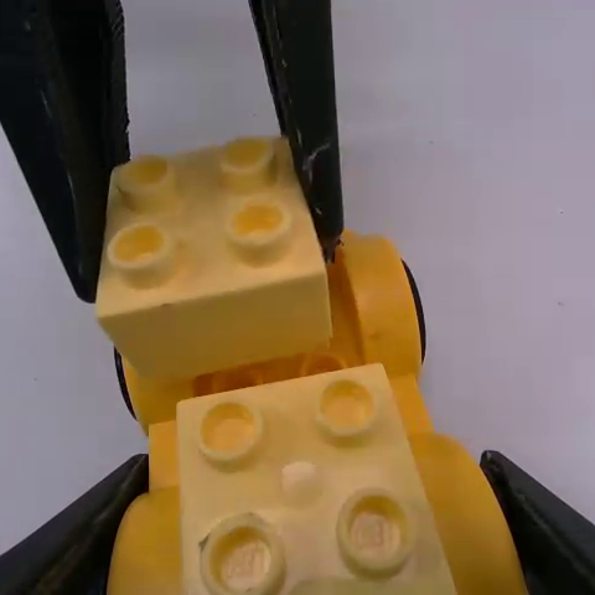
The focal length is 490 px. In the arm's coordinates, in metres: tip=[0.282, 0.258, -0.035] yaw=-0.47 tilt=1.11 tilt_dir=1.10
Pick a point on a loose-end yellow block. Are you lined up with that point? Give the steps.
Loose-end yellow block: pixel (208, 267)
Spot straight below the gripper: (319, 481)
Gap right in the picture ≈ -0.014 m
Gap up in the picture ≈ 0.015 m
Picture right, in the arm's axes = (cos(yaw), sin(yaw)) = (cos(-0.47), sin(-0.47)) = (0.892, -0.453)
Picture up, in the arm's axes = (-sin(yaw), cos(yaw)) = (0.453, 0.892)
Move = gap right * picture right + gap up * picture up = -0.014 * (0.892, -0.453) + 0.015 * (0.453, 0.892) = (-0.006, 0.020) m
New position = tip + move = (0.282, 0.258) + (-0.006, 0.020) = (0.276, 0.278) m
Length of the move = sqrt((-0.006)^2 + 0.020^2) = 0.021 m
Lined up (within 0.02 m)? 0.021 >= 0.02, so no
